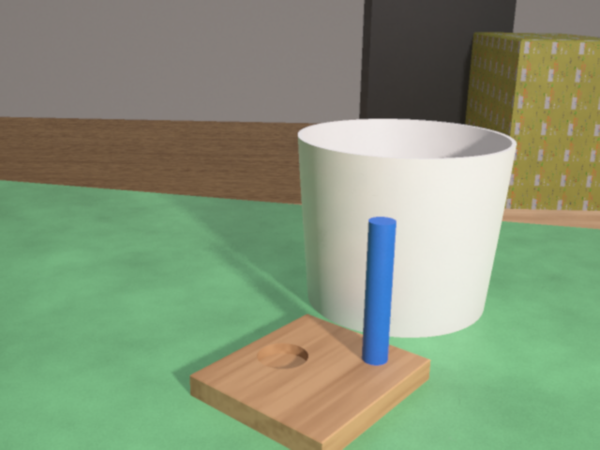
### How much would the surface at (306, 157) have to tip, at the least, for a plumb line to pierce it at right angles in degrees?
86°

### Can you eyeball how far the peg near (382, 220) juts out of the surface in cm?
6.1 cm

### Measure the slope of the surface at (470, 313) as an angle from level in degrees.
85°

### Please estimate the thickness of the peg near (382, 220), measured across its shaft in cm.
1.1 cm

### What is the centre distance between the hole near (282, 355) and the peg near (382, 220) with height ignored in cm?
3.9 cm

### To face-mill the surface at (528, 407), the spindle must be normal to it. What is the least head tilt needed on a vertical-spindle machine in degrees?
0°

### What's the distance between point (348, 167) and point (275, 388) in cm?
10.2 cm

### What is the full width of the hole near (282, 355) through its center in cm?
2.2 cm

